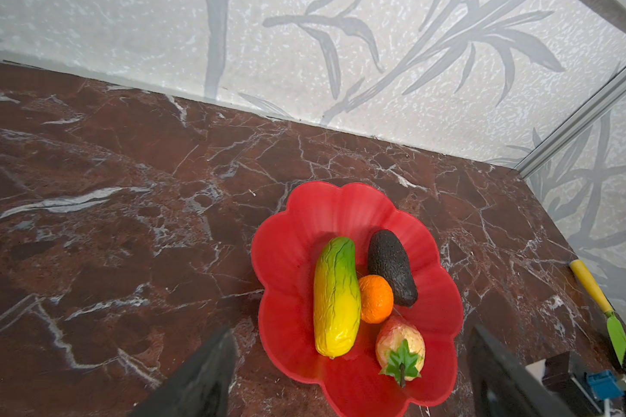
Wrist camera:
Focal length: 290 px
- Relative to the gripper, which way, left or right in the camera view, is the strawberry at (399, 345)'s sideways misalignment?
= right
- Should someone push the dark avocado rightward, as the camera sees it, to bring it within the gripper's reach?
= no
